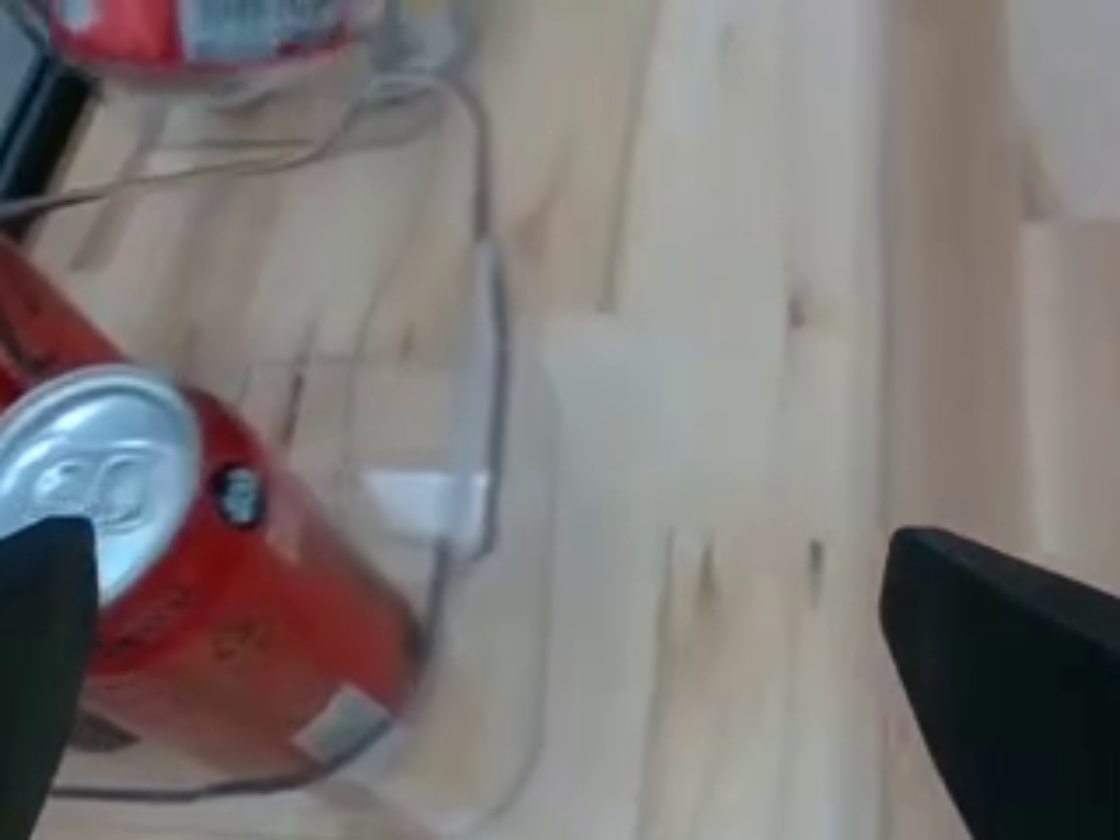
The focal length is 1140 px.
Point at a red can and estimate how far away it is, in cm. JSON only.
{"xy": [257, 656], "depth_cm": 22.6}
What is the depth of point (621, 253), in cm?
35.7
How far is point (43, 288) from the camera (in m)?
0.318
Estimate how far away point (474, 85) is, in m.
0.419
